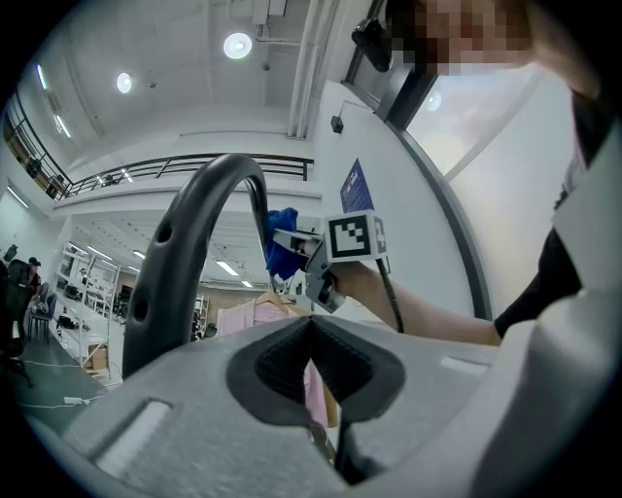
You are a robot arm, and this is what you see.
Taking depth into account, the pole @ x=184, y=252 and the cloth @ x=281, y=248 are 0.2 meters apart.
Taking depth into account, pixel x=331, y=133 and pixel x=331, y=292 are 1.6 meters apart.
Taking depth into account, pixel x=285, y=131 and pixel x=279, y=122 are 0.3 meters apart.
Taking depth into account, pixel x=386, y=193 and pixel x=230, y=135 are 3.5 meters apart.
Along the camera's viewing axis, the cloth @ x=281, y=248 is 0.3 meters out.
When the pole @ x=184, y=252 and pixel x=291, y=189 are compared by distance to the camera, the closer is the pole @ x=184, y=252.
The distance from the camera to pixel x=285, y=131 comes out to 2.7 meters.
From where the picture was taken, pixel x=386, y=193 is about 0.5 meters away.
